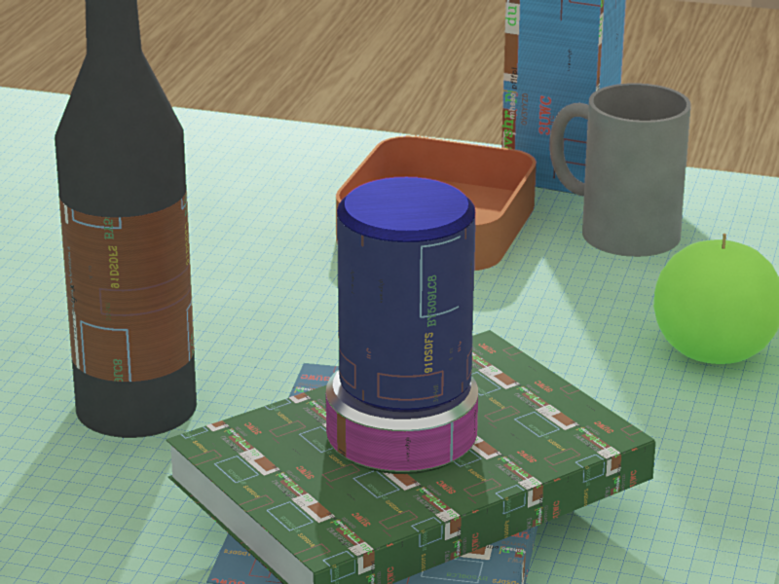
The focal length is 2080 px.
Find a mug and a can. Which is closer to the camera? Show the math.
Mug: at (629, 166), depth: about 146.0 cm
Can: at (405, 293), depth: about 108.9 cm
Comparison: 108.9 < 146.0
Answer: can
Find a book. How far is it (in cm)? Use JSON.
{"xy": [417, 516], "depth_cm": 110.1}
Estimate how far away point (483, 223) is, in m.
1.457
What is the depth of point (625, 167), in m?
1.461
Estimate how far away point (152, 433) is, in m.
1.274
